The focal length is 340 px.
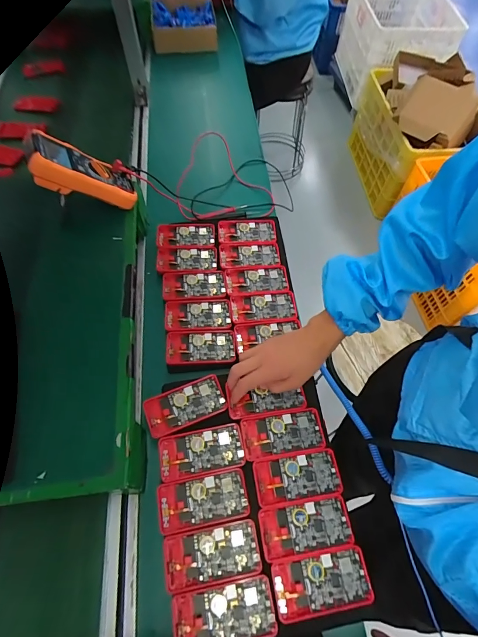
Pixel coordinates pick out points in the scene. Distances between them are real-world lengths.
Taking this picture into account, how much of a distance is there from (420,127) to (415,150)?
0.098 meters

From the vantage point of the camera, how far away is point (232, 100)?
3.532ft

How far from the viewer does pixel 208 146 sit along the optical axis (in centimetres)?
75.3

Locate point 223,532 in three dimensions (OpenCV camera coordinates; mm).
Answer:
(-21, 286, 462)

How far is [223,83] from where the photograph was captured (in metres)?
1.012

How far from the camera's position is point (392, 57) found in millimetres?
1674

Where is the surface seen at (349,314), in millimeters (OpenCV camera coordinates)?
(146, -5, 456)

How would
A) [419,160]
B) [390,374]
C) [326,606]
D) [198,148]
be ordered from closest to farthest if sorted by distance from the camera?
[326,606] → [390,374] → [198,148] → [419,160]

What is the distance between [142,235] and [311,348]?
17.12 inches

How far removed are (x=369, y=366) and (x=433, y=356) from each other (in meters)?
0.518

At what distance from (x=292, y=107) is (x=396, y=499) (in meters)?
1.610

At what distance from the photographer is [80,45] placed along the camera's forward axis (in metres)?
0.864

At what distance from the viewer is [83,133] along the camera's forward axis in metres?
0.837

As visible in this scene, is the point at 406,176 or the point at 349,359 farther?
the point at 406,176

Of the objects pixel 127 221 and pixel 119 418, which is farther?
pixel 127 221

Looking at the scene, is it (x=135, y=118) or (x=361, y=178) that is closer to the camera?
(x=135, y=118)

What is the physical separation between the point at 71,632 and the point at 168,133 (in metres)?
1.157

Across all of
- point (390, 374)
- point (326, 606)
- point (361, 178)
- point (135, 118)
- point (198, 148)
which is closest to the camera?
point (326, 606)

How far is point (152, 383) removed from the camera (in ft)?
1.985

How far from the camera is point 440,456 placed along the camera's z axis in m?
0.369

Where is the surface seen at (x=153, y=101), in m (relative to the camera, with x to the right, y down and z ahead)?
(-0.229, -0.582, 0.923)

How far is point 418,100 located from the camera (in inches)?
54.83

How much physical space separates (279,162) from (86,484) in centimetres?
172.0
